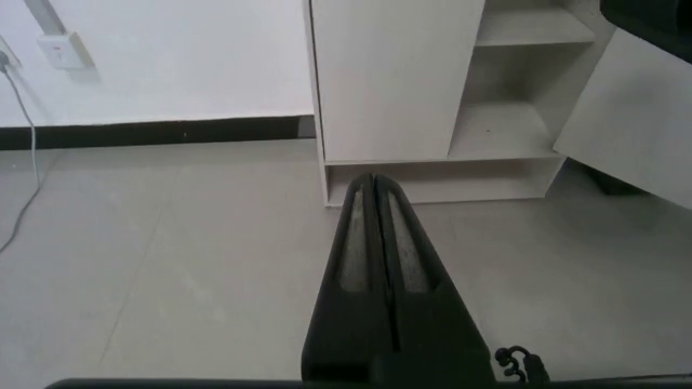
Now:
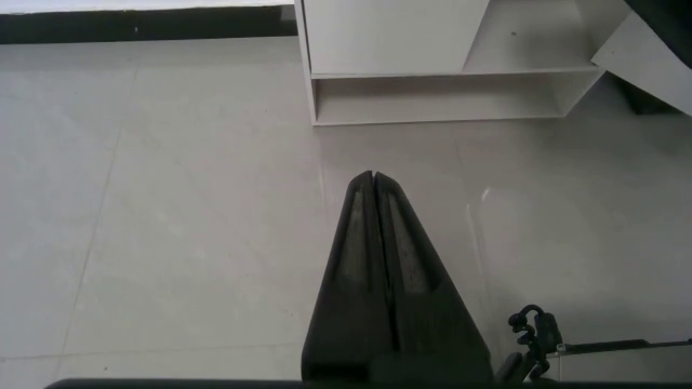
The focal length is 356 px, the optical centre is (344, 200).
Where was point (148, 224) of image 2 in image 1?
[178, 289]
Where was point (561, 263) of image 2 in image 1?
[558, 324]
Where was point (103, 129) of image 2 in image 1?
[148, 210]
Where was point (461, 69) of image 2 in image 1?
[446, 155]
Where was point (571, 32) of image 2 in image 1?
[534, 129]
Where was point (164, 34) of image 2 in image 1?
[206, 138]
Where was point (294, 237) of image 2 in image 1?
[308, 300]
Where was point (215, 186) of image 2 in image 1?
[239, 256]
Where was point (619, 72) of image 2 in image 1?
[578, 158]
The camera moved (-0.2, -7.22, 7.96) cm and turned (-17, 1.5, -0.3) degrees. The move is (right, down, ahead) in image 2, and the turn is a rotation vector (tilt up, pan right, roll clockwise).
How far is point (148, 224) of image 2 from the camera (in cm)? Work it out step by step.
In image 1: (178, 289)
Lens distortion: small
Without the rotation = (178, 289) rotated by (17, -1.5, 0.3) degrees = (171, 181)
Disparity in y = 181 − 224 = -43 px
Pixels from centre = 181 − 200 = -19 px
Depth = (focal length × move down − pixels from centre × move ahead) ÷ disparity = (356 × (-7.22) − (-19) × 7.96) ÷ (-43) = (-2570.32 − (-151.24)) ÷ (-43) = -2419.08 ÷ (-43) = 56.3 cm
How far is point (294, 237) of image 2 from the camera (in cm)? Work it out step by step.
In image 1: (308, 300)
Lens distortion: small
Without the rotation = (308, 300) rotated by (17, -1.5, 0.3) degrees = (300, 192)
Disparity in y = 192 − 237 = -45 px
Pixels from centre = 192 − 200 = -8 px
Depth = (focal length × move down − pixels from centre × move ahead) ÷ disparity = (356 × (-7.22) − (-8) × 7.96) ÷ (-45) = (-2570.32 − (-63.68)) ÷ (-45) = -2506.64 ÷ (-45) = 55.7 cm
